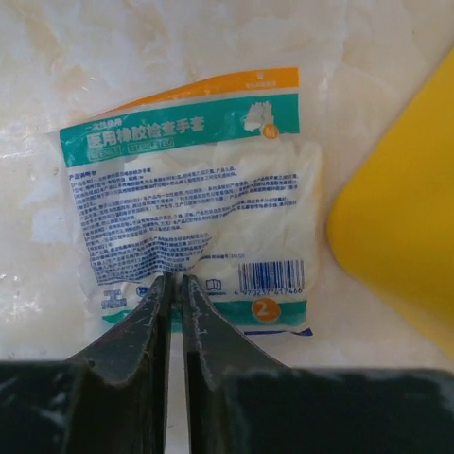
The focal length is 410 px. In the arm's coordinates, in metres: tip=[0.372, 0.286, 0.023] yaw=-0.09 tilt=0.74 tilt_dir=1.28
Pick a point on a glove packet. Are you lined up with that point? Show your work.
Glove packet: pixel (193, 199)
Where the gripper would land if lowered vertically: (173, 281)
Offset right in the picture ≈ 0.005 m
Offset up in the picture ≈ 0.032 m
Picture right, in the arm's axes = (cos(yaw), sin(yaw)) = (cos(-0.09), sin(-0.09)) = (0.996, -0.090)
Picture up, in the arm's axes = (-sin(yaw), cos(yaw)) = (0.090, 0.996)
Move = offset right × picture right + offset up × picture up = 0.005 × (0.996, -0.090) + 0.032 × (0.090, 0.996) = (0.008, 0.031) m
Target = tip + move = (0.372, 0.286) + (0.008, 0.031) = (0.380, 0.317) m
Length of the move = √(0.008² + 0.031²) = 0.032 m
Lined up (within 0.02 m)? 0.032 ≥ 0.02, so no
